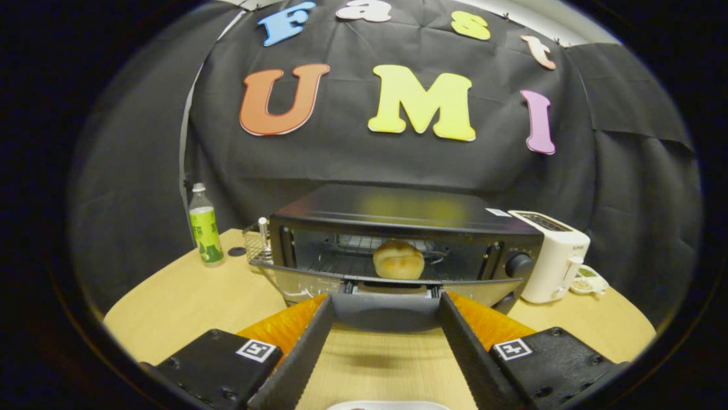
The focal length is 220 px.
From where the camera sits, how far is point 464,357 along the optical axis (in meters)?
0.07

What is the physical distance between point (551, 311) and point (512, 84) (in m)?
0.87

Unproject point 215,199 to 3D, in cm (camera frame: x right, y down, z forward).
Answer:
(-52.9, -3.2, 64.6)

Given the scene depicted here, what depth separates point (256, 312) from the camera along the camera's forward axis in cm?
27.9

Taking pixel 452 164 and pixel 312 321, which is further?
pixel 452 164

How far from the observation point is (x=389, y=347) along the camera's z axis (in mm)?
226

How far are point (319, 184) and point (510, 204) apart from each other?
0.62m

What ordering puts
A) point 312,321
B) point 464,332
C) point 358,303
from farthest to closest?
point 358,303 → point 312,321 → point 464,332

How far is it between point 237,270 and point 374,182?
0.44 meters

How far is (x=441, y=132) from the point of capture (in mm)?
595

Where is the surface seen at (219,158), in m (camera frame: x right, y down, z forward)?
(-0.500, -0.190, 0.613)

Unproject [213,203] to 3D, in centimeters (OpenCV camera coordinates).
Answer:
(-54.2, -1.9, 64.8)

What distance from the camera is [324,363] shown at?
0.639ft

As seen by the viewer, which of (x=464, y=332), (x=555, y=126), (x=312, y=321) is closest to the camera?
(x=464, y=332)

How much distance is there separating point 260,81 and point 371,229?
2.474 feet

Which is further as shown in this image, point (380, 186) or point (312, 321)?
point (380, 186)

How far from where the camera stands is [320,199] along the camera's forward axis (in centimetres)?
29.4

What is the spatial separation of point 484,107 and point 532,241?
624 mm

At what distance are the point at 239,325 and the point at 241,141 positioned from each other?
61.1 centimetres

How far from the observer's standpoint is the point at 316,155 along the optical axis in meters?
0.61

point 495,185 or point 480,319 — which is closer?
point 480,319

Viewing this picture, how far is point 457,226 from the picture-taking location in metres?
0.21

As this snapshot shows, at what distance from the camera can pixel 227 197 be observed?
2.109 feet
